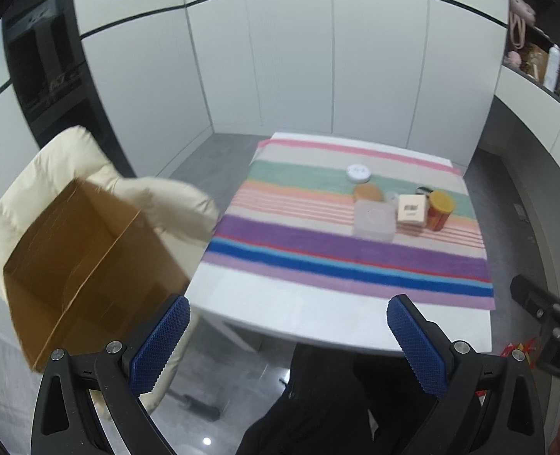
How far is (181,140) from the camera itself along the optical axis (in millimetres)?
1403

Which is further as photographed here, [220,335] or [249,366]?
[220,335]

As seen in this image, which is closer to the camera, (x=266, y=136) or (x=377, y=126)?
(x=377, y=126)

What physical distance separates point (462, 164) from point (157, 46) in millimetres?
1946

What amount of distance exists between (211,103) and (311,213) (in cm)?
145.4

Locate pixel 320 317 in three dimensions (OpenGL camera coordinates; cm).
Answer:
(6.0, -13.6, -33.7)

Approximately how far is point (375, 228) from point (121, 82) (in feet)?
4.191

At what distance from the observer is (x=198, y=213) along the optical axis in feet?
1.480

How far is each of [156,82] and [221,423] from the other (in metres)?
1.620

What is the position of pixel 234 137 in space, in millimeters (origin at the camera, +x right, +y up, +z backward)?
(-334, 644, -1607)

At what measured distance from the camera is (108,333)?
0.236 meters

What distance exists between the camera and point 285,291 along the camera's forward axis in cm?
37.0

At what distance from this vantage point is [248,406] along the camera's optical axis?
0.604 meters

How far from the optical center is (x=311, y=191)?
0.509m

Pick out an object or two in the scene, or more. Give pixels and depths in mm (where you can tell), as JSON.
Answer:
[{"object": "chair", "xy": [38, 184]}, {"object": "open cardboard box", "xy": [85, 265], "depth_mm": 433}]

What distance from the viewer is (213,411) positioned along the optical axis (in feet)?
1.817

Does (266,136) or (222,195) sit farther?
(266,136)

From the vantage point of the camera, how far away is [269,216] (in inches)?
18.61
